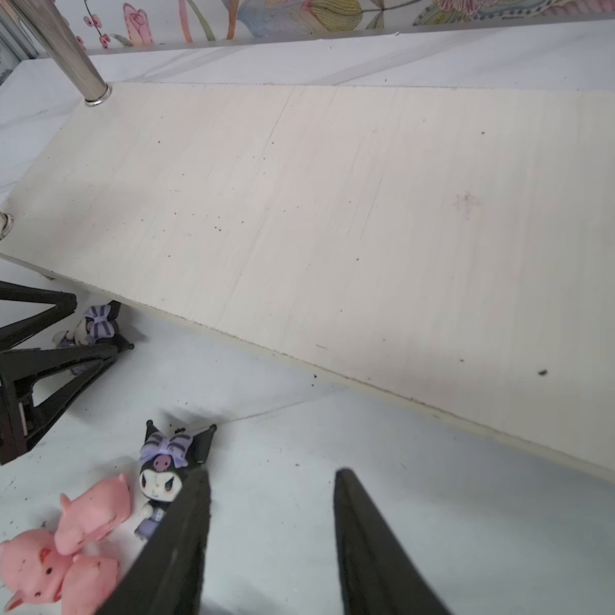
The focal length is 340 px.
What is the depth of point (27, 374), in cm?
20.1
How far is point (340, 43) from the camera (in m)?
0.393
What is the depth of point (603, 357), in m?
0.144
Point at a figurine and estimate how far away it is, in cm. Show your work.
Pixel: (101, 509)
Edges: (84, 493), (100, 539)
Apparent size = √((100 - 84)² + (539 - 493)²) = 49 px
Actual size ≈ 3.2 cm
Distance = focal length × actual size / apparent size = 340 × 3.2 / 49 = 22.2 cm
